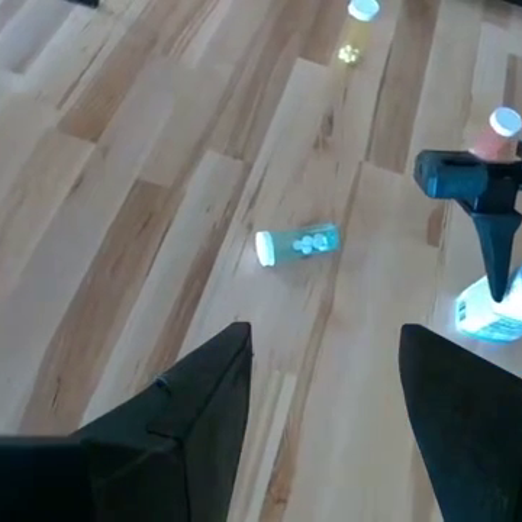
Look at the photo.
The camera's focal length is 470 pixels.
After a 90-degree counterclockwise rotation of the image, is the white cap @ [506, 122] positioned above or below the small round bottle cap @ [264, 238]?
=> above
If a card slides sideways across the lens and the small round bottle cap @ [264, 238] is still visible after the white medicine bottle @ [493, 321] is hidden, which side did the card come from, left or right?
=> right
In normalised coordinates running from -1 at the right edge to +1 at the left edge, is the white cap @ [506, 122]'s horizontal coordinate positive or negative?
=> negative
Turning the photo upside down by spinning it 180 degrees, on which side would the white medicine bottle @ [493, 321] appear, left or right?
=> left
